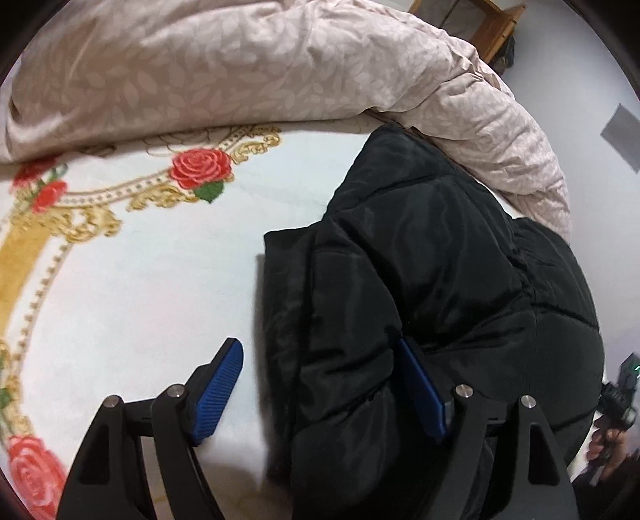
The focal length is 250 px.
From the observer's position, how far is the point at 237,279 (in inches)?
6.11

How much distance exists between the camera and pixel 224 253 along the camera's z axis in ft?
0.53

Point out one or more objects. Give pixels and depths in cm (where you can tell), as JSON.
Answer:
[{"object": "crumpled pink duvet", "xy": [239, 67]}, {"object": "white rose-print blanket", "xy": [159, 280], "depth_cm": 13.5}]

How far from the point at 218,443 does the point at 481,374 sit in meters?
0.15

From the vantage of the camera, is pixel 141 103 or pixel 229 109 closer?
pixel 141 103

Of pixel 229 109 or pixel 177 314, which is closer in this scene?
pixel 177 314

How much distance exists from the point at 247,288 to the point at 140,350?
80 millimetres

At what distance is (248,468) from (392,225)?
0.15 metres

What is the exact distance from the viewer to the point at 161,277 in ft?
0.45

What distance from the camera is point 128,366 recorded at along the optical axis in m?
0.10

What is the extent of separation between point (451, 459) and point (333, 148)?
1.032 ft

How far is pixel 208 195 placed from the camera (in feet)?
0.60

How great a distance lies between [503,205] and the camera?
444 mm

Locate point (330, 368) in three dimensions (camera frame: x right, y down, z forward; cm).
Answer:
(0.6, 3.9, 9.8)

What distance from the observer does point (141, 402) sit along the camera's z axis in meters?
0.06

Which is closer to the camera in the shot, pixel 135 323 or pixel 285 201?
pixel 135 323

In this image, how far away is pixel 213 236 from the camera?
0.542ft

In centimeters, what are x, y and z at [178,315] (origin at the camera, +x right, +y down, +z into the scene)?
(-8.2, 2.5, 12.9)
